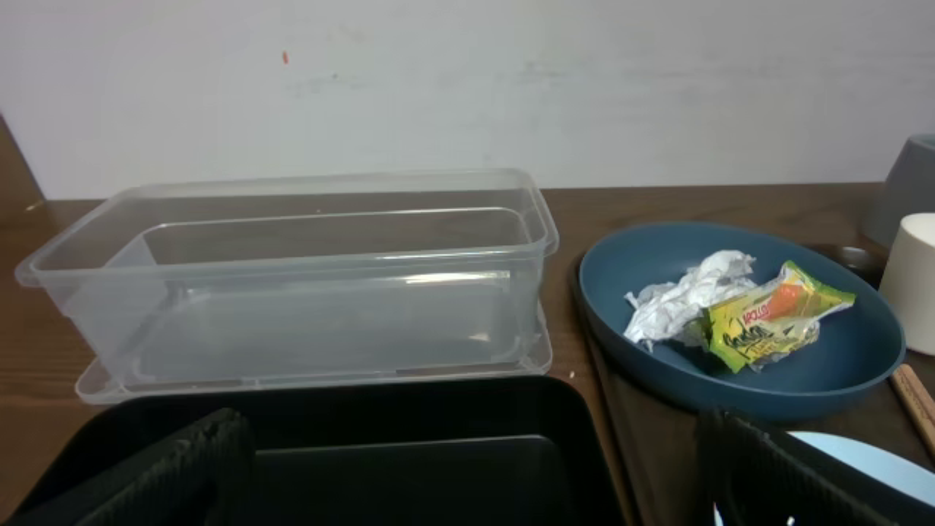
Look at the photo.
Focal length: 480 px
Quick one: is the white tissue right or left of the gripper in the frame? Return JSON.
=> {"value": "right"}
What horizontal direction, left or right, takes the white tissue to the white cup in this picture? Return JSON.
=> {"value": "right"}
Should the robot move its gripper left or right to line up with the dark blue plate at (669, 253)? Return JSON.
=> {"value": "right"}
